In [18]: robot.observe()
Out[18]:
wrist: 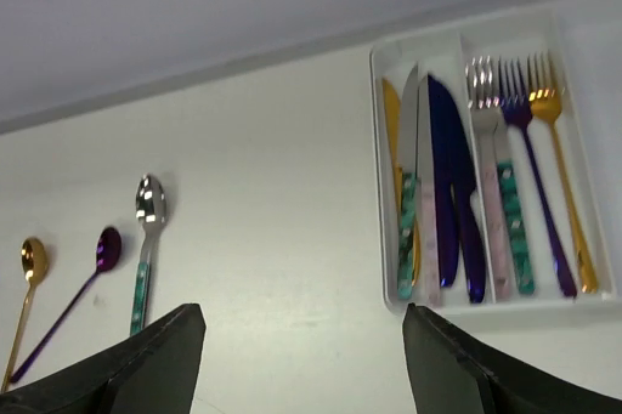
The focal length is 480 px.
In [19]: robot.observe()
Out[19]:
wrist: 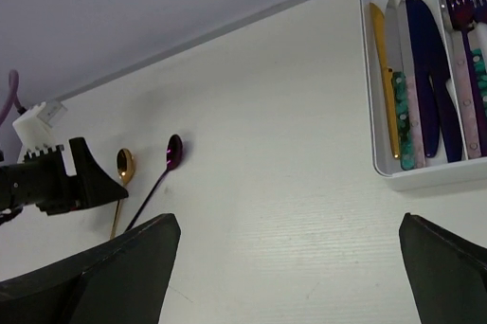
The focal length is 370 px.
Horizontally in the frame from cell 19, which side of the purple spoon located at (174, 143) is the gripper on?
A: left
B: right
B
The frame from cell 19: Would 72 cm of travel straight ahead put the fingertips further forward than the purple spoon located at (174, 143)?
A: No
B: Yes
B
